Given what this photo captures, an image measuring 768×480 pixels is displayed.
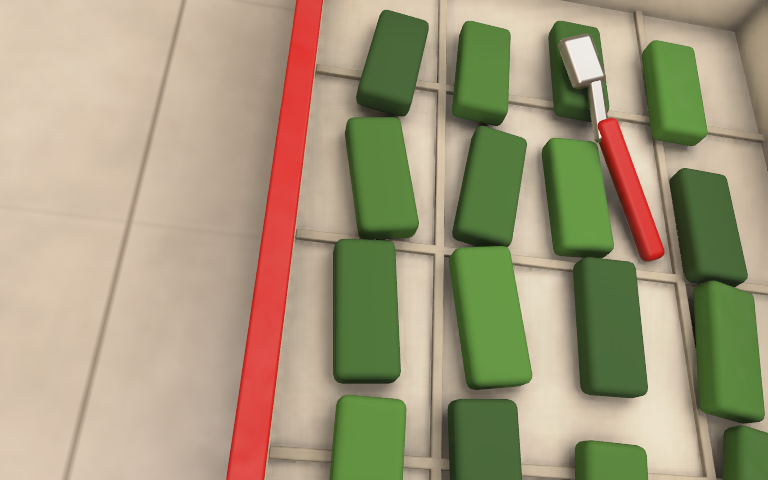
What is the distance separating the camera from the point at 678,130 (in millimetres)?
699

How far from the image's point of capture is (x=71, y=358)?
539 mm

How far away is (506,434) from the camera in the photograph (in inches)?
20.49

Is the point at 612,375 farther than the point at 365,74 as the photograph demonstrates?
No

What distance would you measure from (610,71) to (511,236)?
295mm

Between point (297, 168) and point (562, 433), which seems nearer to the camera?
point (297, 168)

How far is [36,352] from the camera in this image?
1.760 feet

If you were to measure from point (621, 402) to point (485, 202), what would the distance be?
0.23 m

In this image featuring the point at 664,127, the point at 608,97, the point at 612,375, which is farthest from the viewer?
the point at 608,97

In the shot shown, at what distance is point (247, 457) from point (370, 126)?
40.1cm

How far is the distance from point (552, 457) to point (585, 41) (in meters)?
0.44

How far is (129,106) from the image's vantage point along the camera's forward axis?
648mm

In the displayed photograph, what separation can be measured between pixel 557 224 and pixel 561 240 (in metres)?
0.02

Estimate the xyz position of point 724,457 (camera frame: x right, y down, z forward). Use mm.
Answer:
(313, 200, 573)

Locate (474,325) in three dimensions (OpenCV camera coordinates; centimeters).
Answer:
(8.2, 7.7, 56.3)

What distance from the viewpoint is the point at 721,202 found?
0.67 meters

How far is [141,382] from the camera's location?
0.54 meters

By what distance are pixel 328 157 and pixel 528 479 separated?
36.2 centimetres

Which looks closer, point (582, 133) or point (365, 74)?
point (365, 74)

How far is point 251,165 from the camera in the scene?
64.5cm

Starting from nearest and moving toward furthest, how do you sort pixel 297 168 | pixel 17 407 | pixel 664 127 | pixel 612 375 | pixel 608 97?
pixel 297 168 < pixel 17 407 < pixel 612 375 < pixel 664 127 < pixel 608 97

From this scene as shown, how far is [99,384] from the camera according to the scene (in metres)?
0.54

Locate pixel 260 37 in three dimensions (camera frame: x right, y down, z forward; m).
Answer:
(-0.141, -0.232, 0.714)
